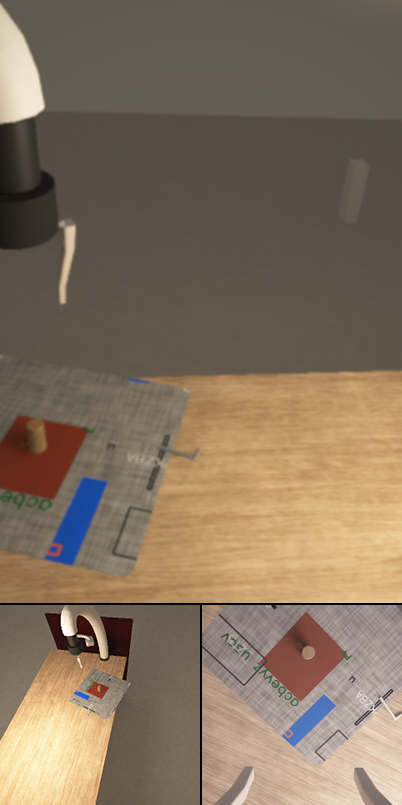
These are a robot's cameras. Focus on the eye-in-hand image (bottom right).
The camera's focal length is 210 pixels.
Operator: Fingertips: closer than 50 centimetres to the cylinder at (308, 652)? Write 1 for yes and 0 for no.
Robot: 1
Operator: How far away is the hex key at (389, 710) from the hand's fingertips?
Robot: About 35.5 centimetres straight-line.
